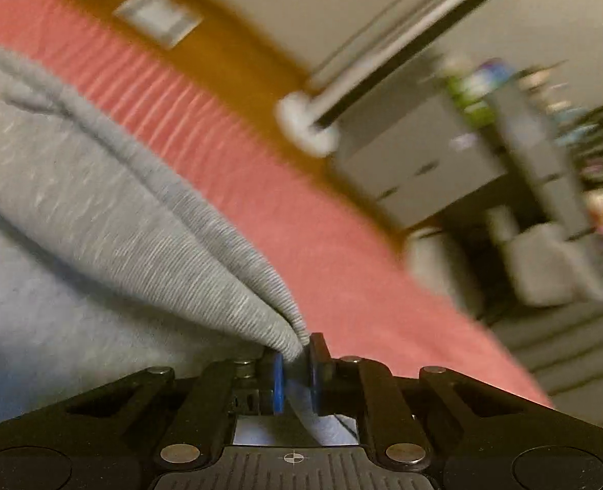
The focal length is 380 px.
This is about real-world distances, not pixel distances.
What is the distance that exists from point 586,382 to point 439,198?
3.613 ft

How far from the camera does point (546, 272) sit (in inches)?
55.48

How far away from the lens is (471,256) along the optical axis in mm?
1892

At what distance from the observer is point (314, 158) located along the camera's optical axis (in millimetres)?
1497

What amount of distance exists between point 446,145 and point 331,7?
787 millimetres

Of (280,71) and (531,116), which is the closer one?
(531,116)

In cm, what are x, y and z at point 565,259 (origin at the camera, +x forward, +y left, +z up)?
(129.9, -110.4, -5.3)

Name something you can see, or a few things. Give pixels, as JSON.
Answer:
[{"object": "salmon-red ribbed bedspread", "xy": [240, 158]}]

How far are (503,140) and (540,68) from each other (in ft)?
1.626

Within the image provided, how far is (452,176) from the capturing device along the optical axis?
4.831ft

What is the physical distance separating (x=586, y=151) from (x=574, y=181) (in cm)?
41.6

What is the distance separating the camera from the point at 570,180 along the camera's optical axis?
4.540 feet

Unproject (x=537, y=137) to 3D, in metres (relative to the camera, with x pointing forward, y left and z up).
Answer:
(1.278, -0.958, 0.439)

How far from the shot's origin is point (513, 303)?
1.760 metres

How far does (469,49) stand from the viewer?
1.429 meters

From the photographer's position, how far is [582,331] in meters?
1.414
